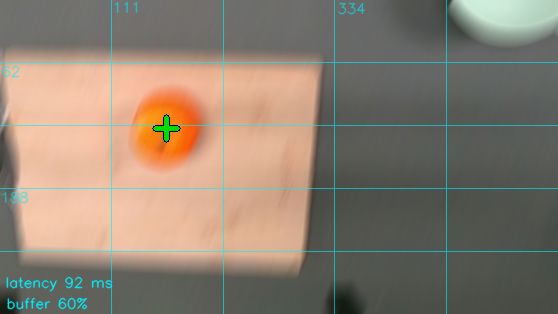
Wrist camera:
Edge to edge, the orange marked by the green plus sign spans 66 mm.
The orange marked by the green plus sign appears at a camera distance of 503 mm.
